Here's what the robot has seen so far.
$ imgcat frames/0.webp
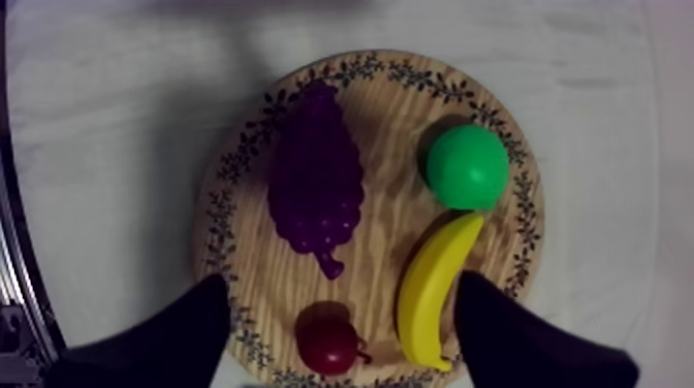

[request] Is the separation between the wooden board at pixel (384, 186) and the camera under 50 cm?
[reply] Yes.
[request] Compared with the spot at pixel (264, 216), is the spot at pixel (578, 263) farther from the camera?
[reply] Yes.
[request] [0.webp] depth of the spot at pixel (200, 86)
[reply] 26.7 cm.
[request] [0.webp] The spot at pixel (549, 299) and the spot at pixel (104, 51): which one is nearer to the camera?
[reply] The spot at pixel (104, 51).
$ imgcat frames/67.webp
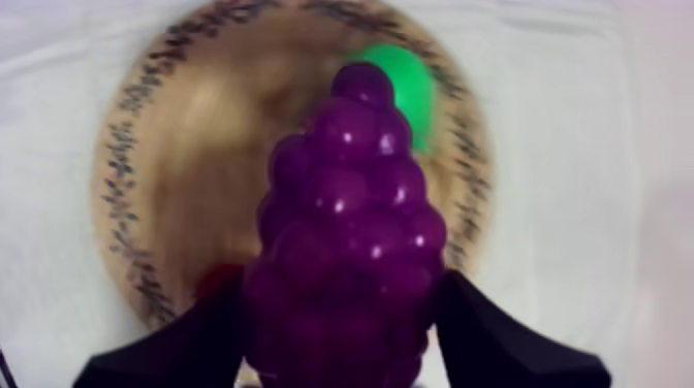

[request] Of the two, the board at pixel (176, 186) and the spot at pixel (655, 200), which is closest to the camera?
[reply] The board at pixel (176, 186).
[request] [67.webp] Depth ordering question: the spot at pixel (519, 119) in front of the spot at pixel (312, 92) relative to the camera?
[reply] No.
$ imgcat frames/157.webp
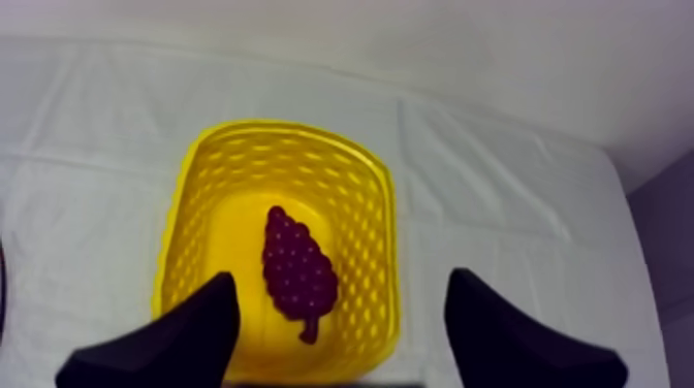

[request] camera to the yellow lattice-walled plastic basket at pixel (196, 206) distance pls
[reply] 32.0 cm.
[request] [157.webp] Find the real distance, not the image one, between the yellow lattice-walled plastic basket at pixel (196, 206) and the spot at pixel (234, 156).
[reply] 6.1 cm.
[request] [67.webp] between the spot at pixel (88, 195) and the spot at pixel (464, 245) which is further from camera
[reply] The spot at pixel (464, 245).
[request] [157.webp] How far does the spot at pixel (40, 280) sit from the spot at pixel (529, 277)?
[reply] 54.3 cm.
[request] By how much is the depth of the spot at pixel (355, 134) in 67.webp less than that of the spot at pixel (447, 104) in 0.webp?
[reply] 19.7 cm.
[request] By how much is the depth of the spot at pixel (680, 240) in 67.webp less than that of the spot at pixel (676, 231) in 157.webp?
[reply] 27.3 cm.
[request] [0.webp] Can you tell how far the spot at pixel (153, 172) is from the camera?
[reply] 26.7 cm.
